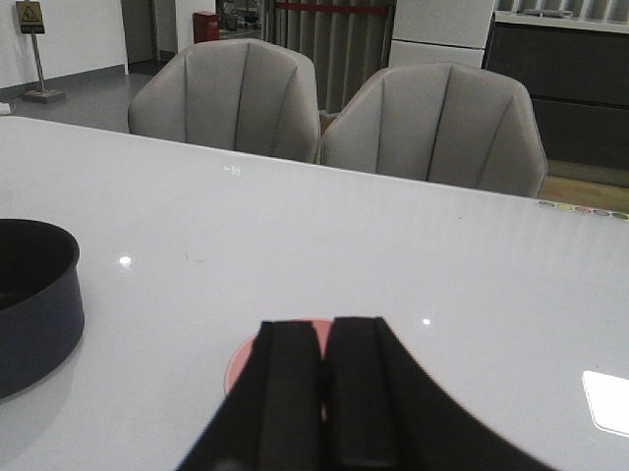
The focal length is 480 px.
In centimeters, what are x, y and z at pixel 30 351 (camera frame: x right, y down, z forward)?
(-22.2, 10.1, 38.6)

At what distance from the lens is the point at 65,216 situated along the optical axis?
0.68m

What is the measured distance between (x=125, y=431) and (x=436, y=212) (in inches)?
21.58

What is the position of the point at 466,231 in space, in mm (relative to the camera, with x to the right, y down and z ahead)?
(228, 10, 714)

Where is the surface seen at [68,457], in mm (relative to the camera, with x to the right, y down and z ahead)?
(-172, 166, 346)

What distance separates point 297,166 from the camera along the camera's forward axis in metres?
0.91

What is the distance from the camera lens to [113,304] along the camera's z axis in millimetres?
504

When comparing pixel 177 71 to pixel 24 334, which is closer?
pixel 24 334

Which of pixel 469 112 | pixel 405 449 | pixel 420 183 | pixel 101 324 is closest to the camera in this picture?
pixel 405 449

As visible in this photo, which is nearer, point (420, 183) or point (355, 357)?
point (355, 357)

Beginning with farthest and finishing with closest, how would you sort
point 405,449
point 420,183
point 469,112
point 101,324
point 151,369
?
point 469,112
point 420,183
point 101,324
point 151,369
point 405,449

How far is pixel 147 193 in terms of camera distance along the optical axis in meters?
0.76

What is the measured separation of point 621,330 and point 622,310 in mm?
42

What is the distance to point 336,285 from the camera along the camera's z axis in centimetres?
56.4

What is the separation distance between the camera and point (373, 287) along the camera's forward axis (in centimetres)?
56.5

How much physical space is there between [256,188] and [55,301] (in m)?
0.44

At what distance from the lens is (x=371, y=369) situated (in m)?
0.10

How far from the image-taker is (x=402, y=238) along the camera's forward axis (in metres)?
0.68

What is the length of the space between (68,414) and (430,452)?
15.35 inches

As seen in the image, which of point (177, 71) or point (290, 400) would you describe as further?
point (177, 71)

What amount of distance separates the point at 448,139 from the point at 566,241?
478 millimetres

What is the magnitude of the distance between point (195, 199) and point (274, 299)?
0.29 meters

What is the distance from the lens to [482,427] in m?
0.07
